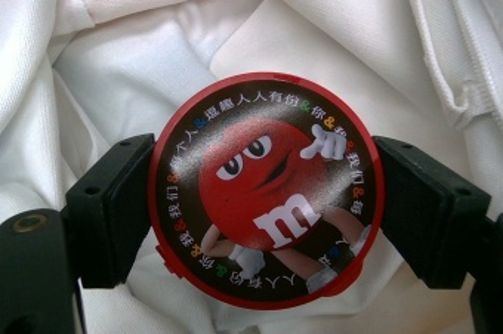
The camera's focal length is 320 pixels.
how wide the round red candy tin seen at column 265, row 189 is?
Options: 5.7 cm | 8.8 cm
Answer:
5.7 cm
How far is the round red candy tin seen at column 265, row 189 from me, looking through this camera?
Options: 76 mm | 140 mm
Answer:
76 mm
